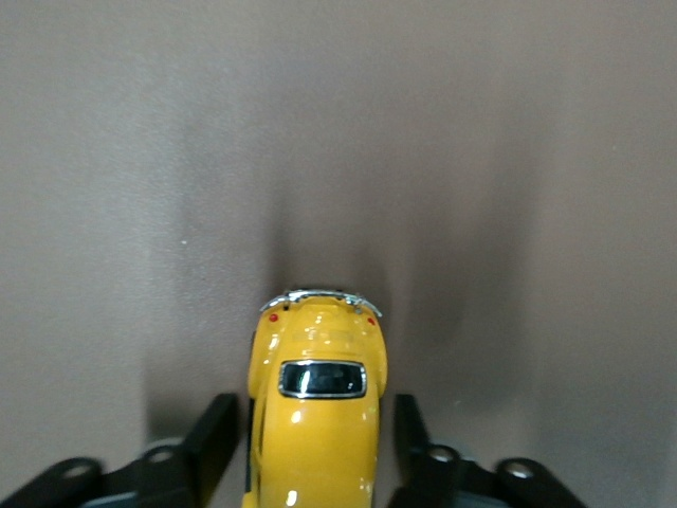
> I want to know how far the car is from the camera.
~11.2 centimeters
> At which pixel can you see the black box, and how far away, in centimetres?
I can't tell, because I don't see any black box.
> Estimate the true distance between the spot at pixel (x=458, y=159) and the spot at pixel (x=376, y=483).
~13.0 centimeters
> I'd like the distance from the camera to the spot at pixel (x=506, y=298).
~16.0 centimeters
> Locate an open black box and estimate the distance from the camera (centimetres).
This photo doesn't show any open black box.
